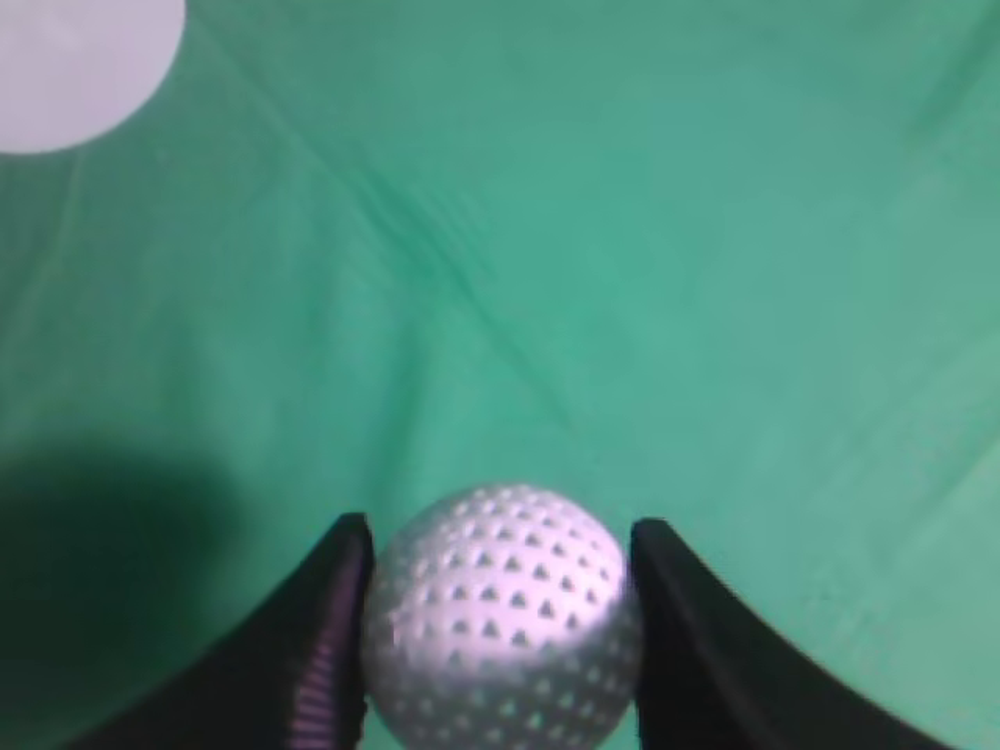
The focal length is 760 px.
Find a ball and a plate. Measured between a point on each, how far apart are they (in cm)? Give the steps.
Ball: at (503, 614), depth ≈ 9.2 cm
Plate: at (71, 63), depth ≈ 33.1 cm
Gap across the image ≈ 24.1 cm
Depth gap = 33.1 - 9.2 = 23.9 cm
Total distance = √(gap across the image² + depth gap²) = √(24.1² + 23.9²) = 33.9 cm
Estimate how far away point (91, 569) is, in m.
0.263
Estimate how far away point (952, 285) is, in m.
0.274
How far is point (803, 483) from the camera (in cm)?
25.6
